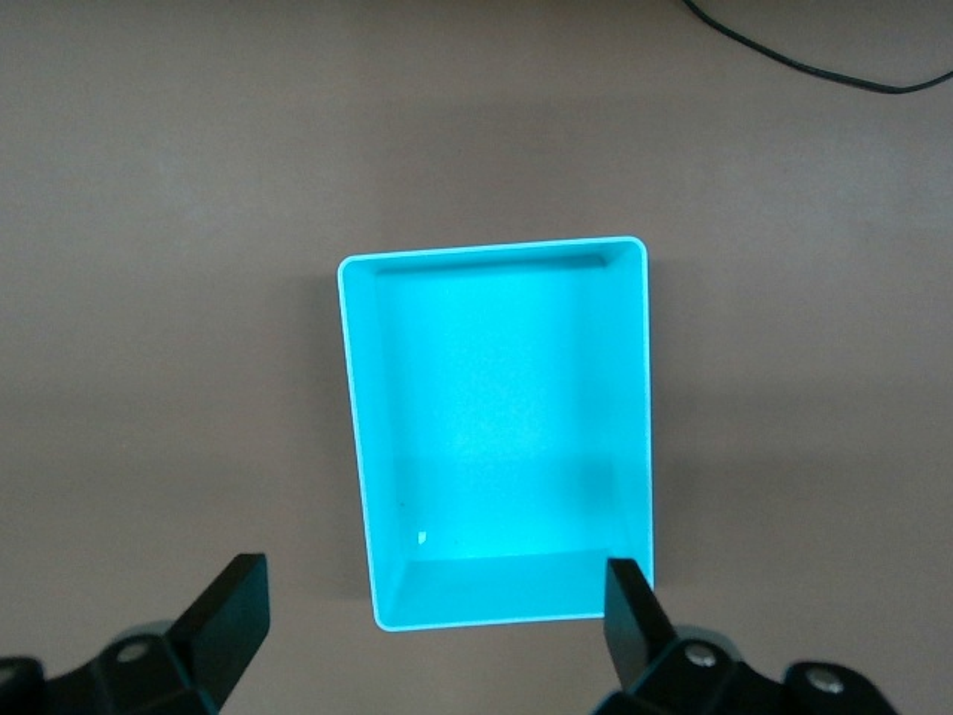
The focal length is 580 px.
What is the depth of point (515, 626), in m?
0.603
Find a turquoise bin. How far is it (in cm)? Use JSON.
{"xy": [498, 358], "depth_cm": 55.8}
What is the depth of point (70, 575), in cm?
59.6
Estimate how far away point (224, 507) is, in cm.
58.4
